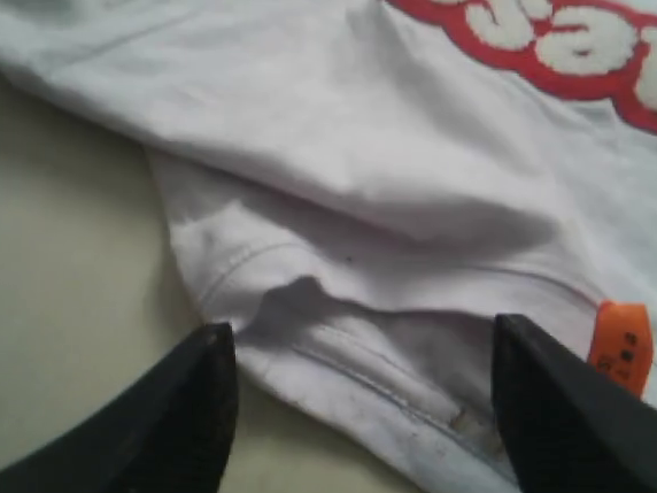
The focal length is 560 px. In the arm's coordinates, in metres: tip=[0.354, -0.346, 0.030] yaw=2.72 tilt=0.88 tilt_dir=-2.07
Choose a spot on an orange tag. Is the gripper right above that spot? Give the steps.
Orange tag: at (624, 348)
Spot straight below the gripper: (346, 399)
Error right in the picture ≈ 0.068 m
Error up in the picture ≈ 0.009 m
Picture right, in the arm's axes = (cos(yaw), sin(yaw)) = (cos(2.72), sin(2.72)) = (-0.912, 0.409)
Picture up, in the arm's axes = (-sin(yaw), cos(yaw)) = (-0.409, -0.912)
Move = error right · picture right + error up · picture up = 0.068 · (-0.912, 0.409) + 0.009 · (-0.409, -0.912) = (-0.066, 0.020) m
New position = tip + move = (0.354, -0.346) + (-0.066, 0.020) = (0.288, -0.326) m
Distance to move = √((-0.066)² + 0.020²) = 0.069 m
Lined up (within 0.02 m)? 0.069 ≥ 0.02, so no
